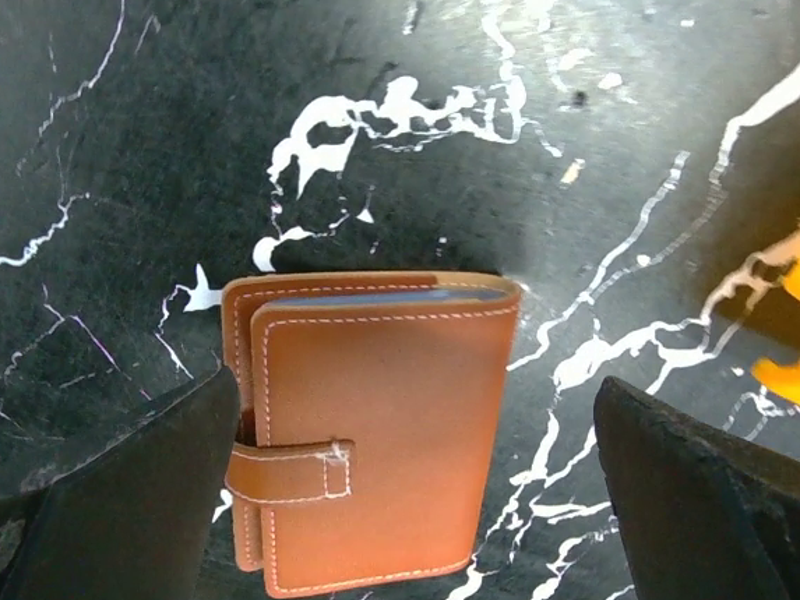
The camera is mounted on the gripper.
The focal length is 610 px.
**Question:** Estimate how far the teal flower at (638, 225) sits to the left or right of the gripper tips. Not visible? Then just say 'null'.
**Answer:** null

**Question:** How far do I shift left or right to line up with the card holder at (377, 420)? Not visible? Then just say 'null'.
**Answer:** left: 9 millimeters

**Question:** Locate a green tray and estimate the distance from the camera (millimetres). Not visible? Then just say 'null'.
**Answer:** null

